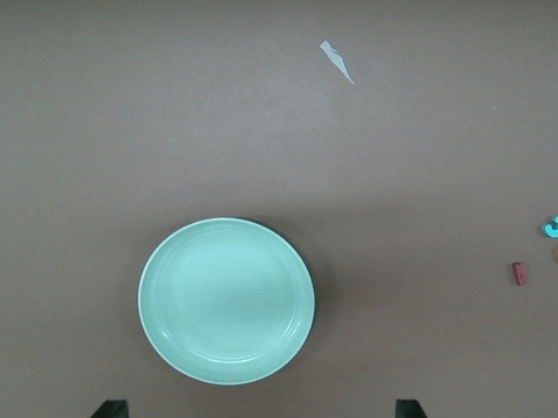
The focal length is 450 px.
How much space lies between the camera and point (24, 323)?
20.87 inches

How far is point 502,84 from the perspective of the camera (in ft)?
1.627

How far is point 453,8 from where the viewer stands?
0.487 m

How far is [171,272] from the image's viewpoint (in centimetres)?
51.2

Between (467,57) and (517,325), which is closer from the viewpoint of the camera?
(467,57)

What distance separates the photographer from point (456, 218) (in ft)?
1.687

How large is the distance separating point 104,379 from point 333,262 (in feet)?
1.022

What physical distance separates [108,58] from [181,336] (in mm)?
317

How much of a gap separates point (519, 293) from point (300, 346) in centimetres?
27.0

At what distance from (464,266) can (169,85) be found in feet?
1.288

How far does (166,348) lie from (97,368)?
0.099m

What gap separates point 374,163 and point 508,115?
158 mm

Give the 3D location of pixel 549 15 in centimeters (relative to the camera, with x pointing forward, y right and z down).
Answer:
(48.7, 29.1, -20.8)

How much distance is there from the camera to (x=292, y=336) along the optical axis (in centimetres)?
51.3

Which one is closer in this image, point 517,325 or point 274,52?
point 274,52

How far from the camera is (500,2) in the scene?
0.486 meters

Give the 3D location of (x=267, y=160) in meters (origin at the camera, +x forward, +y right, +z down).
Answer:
(0.507, -0.012, -0.053)

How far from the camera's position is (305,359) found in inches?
21.04

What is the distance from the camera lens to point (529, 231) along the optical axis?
0.515 m

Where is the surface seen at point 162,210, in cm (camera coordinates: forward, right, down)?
(51.4, -13.2, 0.3)
